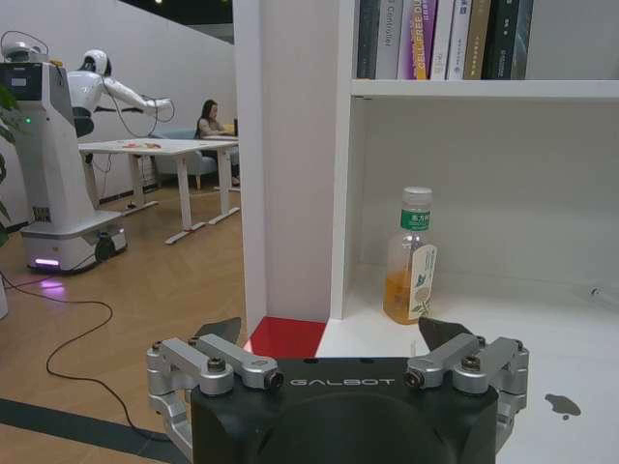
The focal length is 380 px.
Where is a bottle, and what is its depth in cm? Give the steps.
Location: (411, 260)
Edge pixels: (404, 323), (419, 186)
Size in the image = √((419 - 404)² + (323 - 186)²) = 138 px
True size ≈ 20.3 cm
Depth = focal length · true size / size in the image = 380 · 20.3 / 138 = 55.9 cm
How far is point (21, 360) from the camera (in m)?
1.641
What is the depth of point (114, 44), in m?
4.070
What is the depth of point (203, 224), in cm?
347.2
